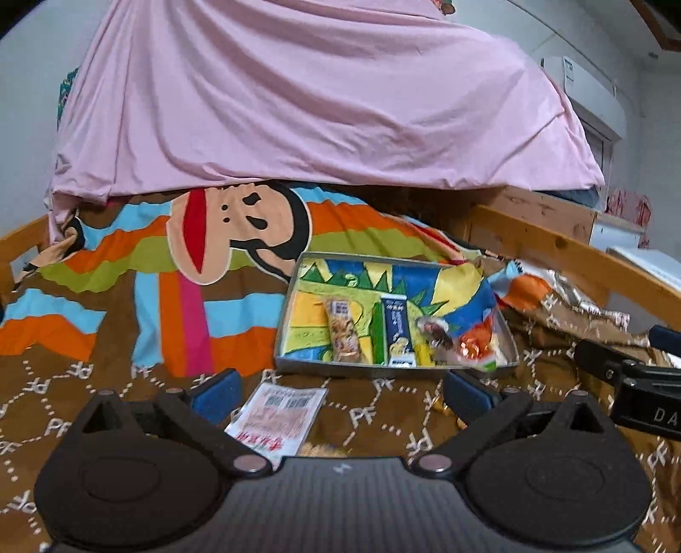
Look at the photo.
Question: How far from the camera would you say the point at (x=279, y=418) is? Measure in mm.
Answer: About 335 mm.

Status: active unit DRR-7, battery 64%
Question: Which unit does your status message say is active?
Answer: DRR-7

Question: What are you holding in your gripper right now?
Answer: I'm not holding anything; my gripper is open.

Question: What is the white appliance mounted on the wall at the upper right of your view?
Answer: An air conditioner

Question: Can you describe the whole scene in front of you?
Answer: A colourful tray holding several small packaged items rests on a brown patterned blanket with bright stripes and a cartoon face. A pink cloth hangs across the back, with wooden rails at the sides and a white air conditioner on the wall. Your open black gripper is in the foreground.

